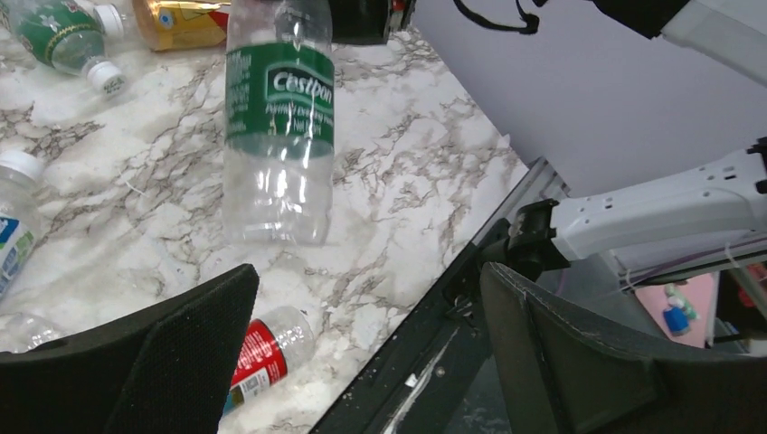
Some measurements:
Suppose a lens blur is added that grows stronger with distance from the camera. Which of the dark green label at (x=278, y=72) or the yellow bottle at (x=174, y=24) would be less blurred? Format: JSON
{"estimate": "the dark green label"}
Sharing only one half of the picture, left or right, which half would mostly leave out the red-and-white label at (x=262, y=368)? Format: JSON
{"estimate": "right"}
Suppose a robot labels objects in order along a horizontal pass, and the green bottle at (x=52, y=26) gets an earlier label than the red-and-white label at (x=262, y=368). Did it start at the left or right? Format: JSON
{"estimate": "left"}
If the yellow bottle at (x=174, y=24) were pushed to the right in the image, would it end up nearer the photo's centre? Format: JSON
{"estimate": "yes"}
On which side of the yellow bottle at (x=174, y=24), right or left as the camera sees it, should a brace go so it doesn't tip when the gripper pulls it sideways? Format: JSON
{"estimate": "right"}
